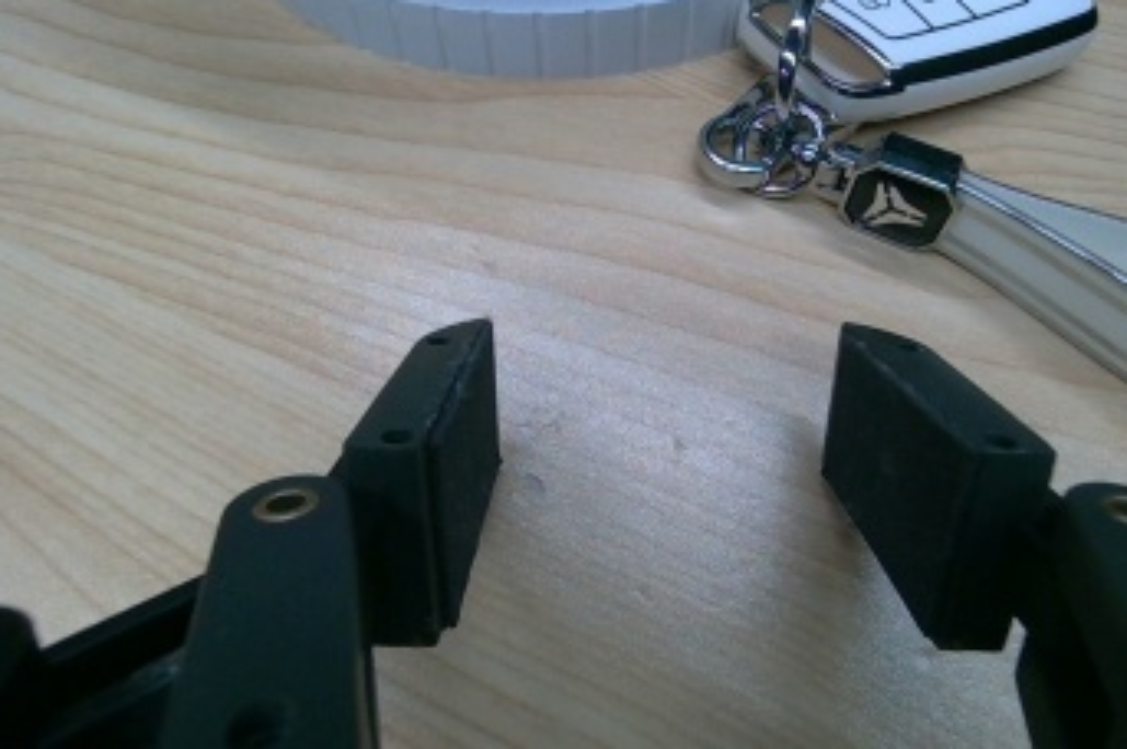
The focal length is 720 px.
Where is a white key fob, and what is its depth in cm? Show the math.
Location: (934, 31)
Edge pixels: (740, 41), (1089, 41)
Size in pixels = 1089 - 740 = 349 px
True size ≈ 7.0 cm
Depth = focal length × true size / size in pixels = 720 × 7.0 / 349 = 14.4 cm
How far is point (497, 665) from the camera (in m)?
0.094
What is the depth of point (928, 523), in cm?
7.3
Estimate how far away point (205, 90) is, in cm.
14.8
